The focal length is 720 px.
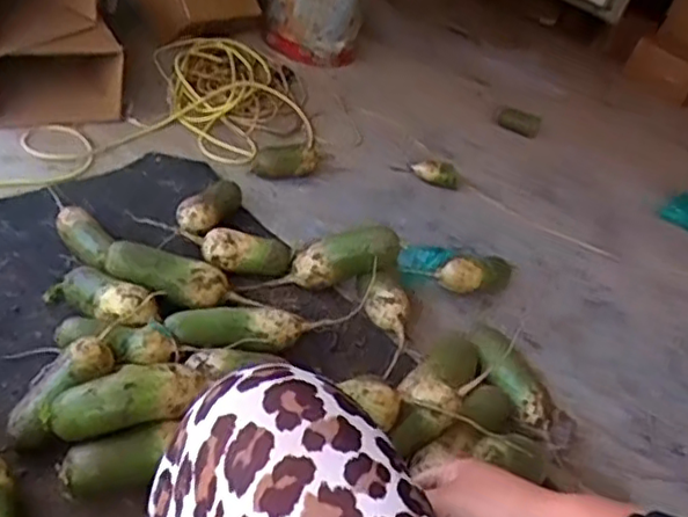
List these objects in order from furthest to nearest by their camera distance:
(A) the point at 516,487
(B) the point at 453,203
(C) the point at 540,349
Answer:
(B) the point at 453,203 > (C) the point at 540,349 > (A) the point at 516,487

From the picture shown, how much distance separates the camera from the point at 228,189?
118.3 cm

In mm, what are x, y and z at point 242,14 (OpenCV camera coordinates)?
(-222, -534, 1575)

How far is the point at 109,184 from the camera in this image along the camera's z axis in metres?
1.197

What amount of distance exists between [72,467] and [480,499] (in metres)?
0.487

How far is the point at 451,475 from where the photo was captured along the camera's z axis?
0.519 metres

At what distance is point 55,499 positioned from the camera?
78.3cm

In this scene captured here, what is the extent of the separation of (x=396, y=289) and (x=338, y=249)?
10.6 cm

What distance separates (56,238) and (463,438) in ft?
2.159

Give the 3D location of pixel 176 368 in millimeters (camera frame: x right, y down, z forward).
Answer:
(-193, 126, 831)

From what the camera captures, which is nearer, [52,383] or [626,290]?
[52,383]

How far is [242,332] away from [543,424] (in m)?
0.434

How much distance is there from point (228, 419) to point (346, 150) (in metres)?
1.119

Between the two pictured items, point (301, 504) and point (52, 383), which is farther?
point (52, 383)

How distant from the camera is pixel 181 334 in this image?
0.956m

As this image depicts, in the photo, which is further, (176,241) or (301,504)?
(176,241)

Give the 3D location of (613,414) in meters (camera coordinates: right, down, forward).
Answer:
(0.408, 0.236, 1.091)

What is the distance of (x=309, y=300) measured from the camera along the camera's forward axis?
1.122m

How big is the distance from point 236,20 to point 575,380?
103.5cm

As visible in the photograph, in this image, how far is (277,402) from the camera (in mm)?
371

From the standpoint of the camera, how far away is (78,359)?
2.737 ft

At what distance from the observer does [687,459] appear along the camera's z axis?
105.2 centimetres

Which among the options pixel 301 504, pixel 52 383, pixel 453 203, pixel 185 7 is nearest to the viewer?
pixel 301 504
